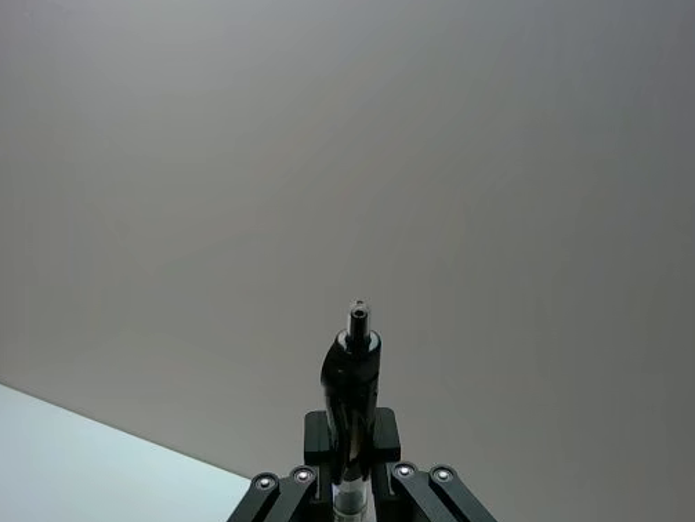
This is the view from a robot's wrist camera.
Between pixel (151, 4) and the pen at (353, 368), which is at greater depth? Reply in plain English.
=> Pixel (151, 4) is farther.
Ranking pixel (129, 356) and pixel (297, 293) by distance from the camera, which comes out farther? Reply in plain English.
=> My answer is pixel (129, 356).
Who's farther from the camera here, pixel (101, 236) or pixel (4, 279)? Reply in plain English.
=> The farther one is pixel (4, 279).
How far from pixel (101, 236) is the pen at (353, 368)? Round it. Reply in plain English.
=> The distance is about 63 centimeters.
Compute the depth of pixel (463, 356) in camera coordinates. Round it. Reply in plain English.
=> It's about 46 centimeters away.
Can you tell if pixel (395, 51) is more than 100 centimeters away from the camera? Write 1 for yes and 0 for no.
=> 0
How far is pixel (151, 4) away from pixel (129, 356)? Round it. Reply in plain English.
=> approx 41 centimeters
